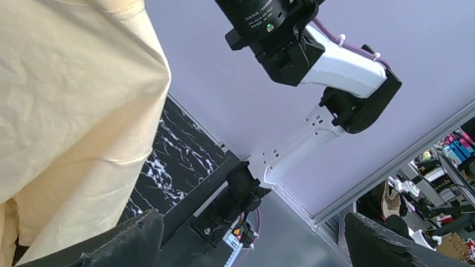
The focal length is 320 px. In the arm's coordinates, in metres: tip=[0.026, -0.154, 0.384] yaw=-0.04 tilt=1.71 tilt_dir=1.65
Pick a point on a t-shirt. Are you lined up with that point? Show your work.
T-shirt: at (84, 71)
Where the gripper would land if lowered vertically: below the picture
Gap right in the picture ≈ -0.116 m
Gap up in the picture ≈ 0.147 m
Picture right, in the arm's axes = (cos(yaw), sin(yaw)) = (cos(-0.04), sin(-0.04)) = (0.999, -0.040)
Picture up, in the arm's axes = (-sin(yaw), cos(yaw)) = (0.040, 0.999)
Move = gap right · picture right + gap up · picture up = -0.116 · (0.999, -0.040) + 0.147 · (0.040, 0.999) = (-0.110, 0.151) m
Goal = tip + move = (0.026, -0.154) + (-0.110, 0.151) = (-0.084, -0.003) m
Length of the move = √((-0.110)² + 0.151²) = 0.187 m
Lined up (within 0.02 m)? 0.187 ≥ 0.02, so no
